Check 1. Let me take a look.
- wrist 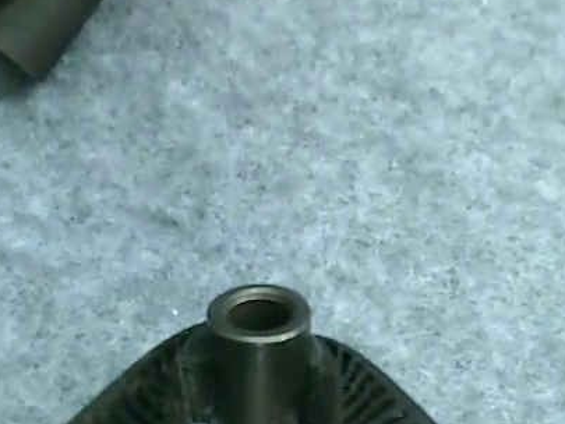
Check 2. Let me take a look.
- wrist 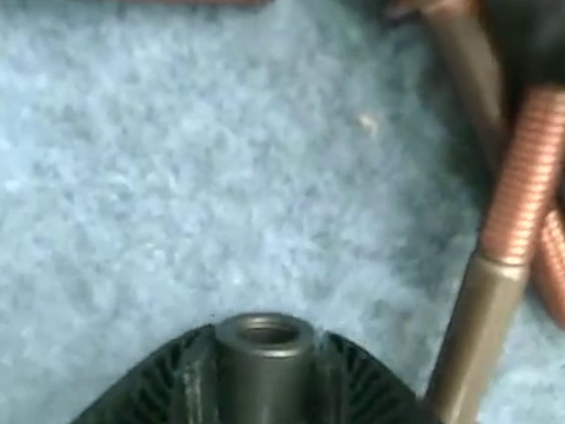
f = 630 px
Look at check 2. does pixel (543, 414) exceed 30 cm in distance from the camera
no

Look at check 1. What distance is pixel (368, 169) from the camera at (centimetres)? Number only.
16.1

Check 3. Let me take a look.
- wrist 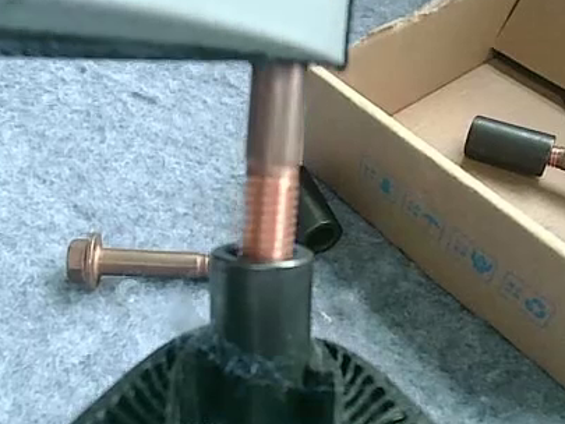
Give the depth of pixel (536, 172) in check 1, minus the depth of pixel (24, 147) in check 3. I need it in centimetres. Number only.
-11.1

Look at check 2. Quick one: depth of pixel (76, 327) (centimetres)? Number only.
11.4

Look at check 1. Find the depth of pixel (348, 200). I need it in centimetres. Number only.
16.1

